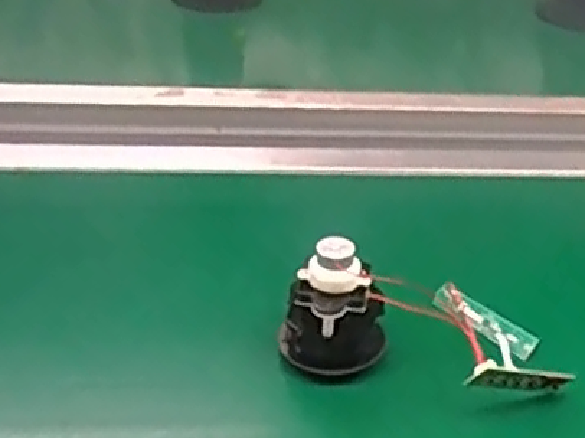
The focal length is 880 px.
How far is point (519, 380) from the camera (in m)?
0.53
